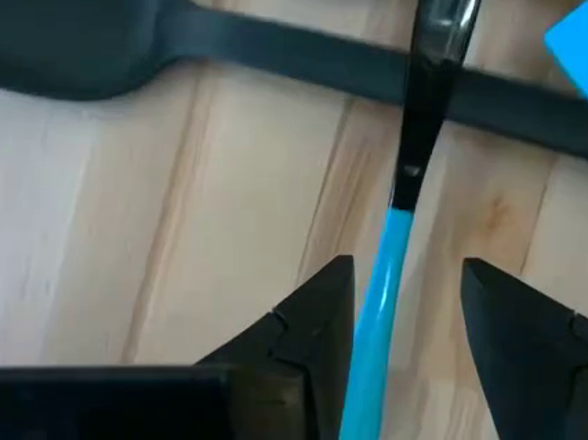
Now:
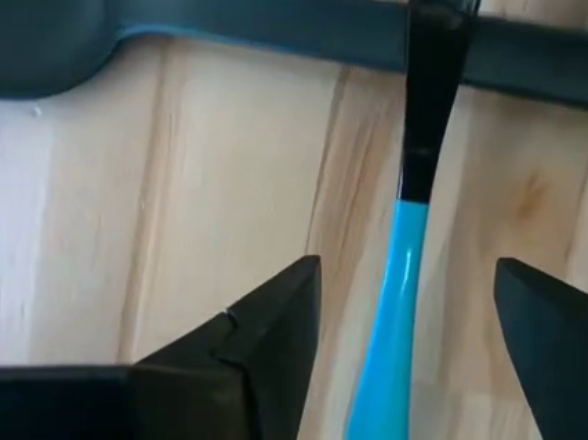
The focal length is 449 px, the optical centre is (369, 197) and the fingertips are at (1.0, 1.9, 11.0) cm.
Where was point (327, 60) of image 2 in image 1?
[337, 90]
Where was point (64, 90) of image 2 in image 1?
[114, 95]
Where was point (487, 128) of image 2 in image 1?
[463, 157]
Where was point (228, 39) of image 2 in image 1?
[254, 67]
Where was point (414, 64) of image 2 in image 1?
[411, 96]
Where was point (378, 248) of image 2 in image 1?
[368, 248]
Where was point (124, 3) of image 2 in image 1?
[172, 29]
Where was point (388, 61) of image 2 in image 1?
[388, 94]
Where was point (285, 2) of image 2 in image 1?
[307, 43]
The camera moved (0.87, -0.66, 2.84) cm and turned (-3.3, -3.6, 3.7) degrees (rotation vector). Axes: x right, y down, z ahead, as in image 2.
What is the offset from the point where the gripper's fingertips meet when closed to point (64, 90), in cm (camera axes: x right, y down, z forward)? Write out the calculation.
In image 1: (114, 95)
Lens distortion: small
With the camera's turn undone = (114, 95) rotated by (3.3, 3.6, -3.7) degrees = (140, 87)
Shift in x = 140 - 64 = 76 px
Pixels from centre = 140 - 369 = -229 px
Depth = (focal length × move right - pixels from centre × move ahead) / shift = (449 × 0.87 - (-229) × 2.84) / 76 = (390.63 - (-650.36)) / 76 = 1040.99 / 76 = 13.7 cm
Right of the camera ≈ -9.5 cm
Down from the camera ≈ -3.3 cm
Offset = (right, down, depth) - fingertips = (-9.5, -3.3, 13.7) - (1.0, 1.9, 11.0) = (-10.5, -5.2, 2.7) cm
If I closed now, would that point be between the fingertips? no
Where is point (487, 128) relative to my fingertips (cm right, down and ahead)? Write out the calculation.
In image 1: (463, 157)
Lens distortion: small
With the camera's turn undone = (463, 157) rotated by (3.3, 3.6, -3.7) degrees = (490, 123)
Shift in y = 123 - 128 = -5 px, too small to triangulate
Depth ≈ 14.6 cm
Right of the camera = (x - centre x) × depth / focal length = (487 - 369) × 14.6 / 449 = 3.8 cm
Down from the camera = (y - centre y) × depth / focal length = (128 - 197) × 14.6 / 449 = -2.2 cm
Offset = (right, down, depth) - fingertips = (3.8, -2.2, 14.6) - (1.0, 1.9, 11.0) = (2.8, -4.1, 3.6) cm
If I closed now, would that point be between the fingertips? no
